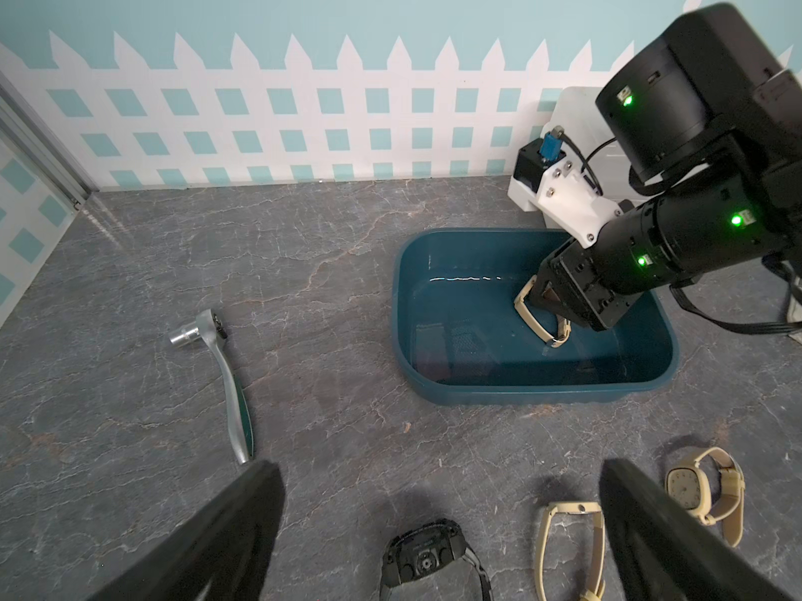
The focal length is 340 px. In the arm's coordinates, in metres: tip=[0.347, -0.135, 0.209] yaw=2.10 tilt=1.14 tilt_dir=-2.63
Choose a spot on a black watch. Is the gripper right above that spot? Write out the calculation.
Black watch: at (419, 552)
Where the gripper would land: (424, 535)
Offset right in the image: about -0.003 m
Offset up in the image: about -0.009 m
Image right, in the arm's axes = (cos(yaw), sin(yaw)) = (cos(2.10), sin(2.10)) = (-0.505, 0.863)
Image up, in the arm's axes = (-sin(yaw), cos(yaw)) = (-0.863, -0.505)
Move = offset right * image right + offset up * image up = -0.003 * (-0.505, 0.863) + (-0.009) * (-0.863, -0.505) = (0.009, 0.002) m
Goal = tip + move = (0.347, -0.135) + (0.009, 0.002) = (0.356, -0.133) m
Length of the move = sqrt(0.009^2 + 0.002^2) = 0.009 m
Lined up (within 0.02 m)? 0.009 < 0.02, so yes
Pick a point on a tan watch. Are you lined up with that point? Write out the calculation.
Tan watch: at (687, 483)
Where the gripper would land: (424, 535)
Offset right in the image: about 0.213 m
Offset up in the image: about 0.035 m
Image right, in the arm's axes = (cos(yaw), sin(yaw)) = (cos(2.10), sin(2.10)) = (-0.505, 0.863)
Image up, in the arm's axes = (-sin(yaw), cos(yaw)) = (-0.863, -0.505)
Move = offset right * image right + offset up * image up = 0.213 * (-0.505, 0.863) + 0.035 * (-0.863, -0.505) = (-0.138, 0.166) m
Goal = tip + move = (0.347, -0.135) + (-0.138, 0.166) = (0.209, 0.031) m
Length of the move = sqrt((-0.138)^2 + 0.166^2) = 0.216 m
Lined up (within 0.02 m)? 0.216 >= 0.02, so no
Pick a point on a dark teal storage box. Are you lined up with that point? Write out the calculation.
Dark teal storage box: at (469, 353)
Where the gripper would land: (424, 535)
Offset right in the image: about 0.043 m
Offset up in the image: about 0.144 m
Image right, in the arm's axes = (cos(yaw), sin(yaw)) = (cos(2.10), sin(2.10)) = (-0.505, 0.863)
Image up, in the arm's axes = (-sin(yaw), cos(yaw)) = (-0.863, -0.505)
Move = offset right * image right + offset up * image up = 0.043 * (-0.505, 0.863) + 0.144 * (-0.863, -0.505) = (-0.146, -0.036) m
Goal = tip + move = (0.347, -0.135) + (-0.146, -0.036) = (0.201, -0.171) m
Length of the move = sqrt((-0.146)^2 + (-0.036)^2) = 0.150 m
Lined up (within 0.02 m)? 0.150 >= 0.02, so no
